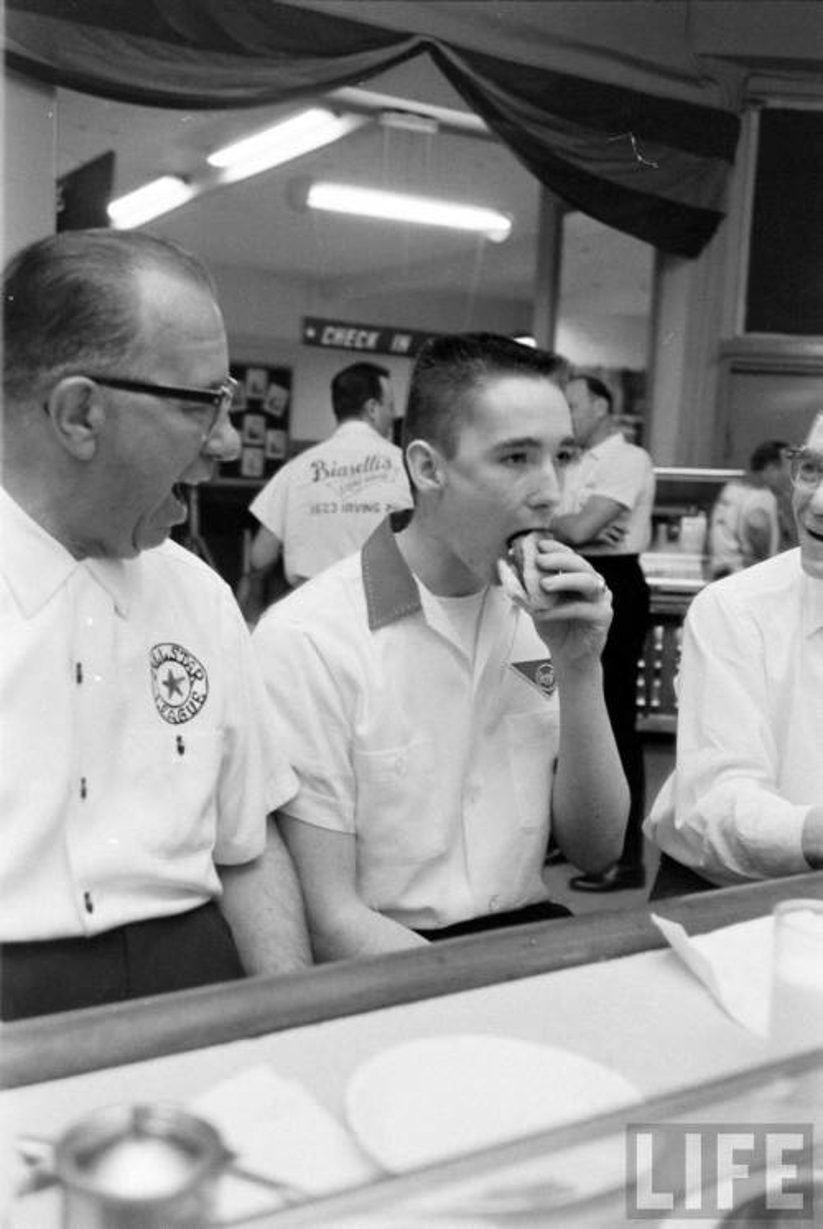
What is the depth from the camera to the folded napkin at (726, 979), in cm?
98.9
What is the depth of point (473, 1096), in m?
0.764
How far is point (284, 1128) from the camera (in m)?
0.710
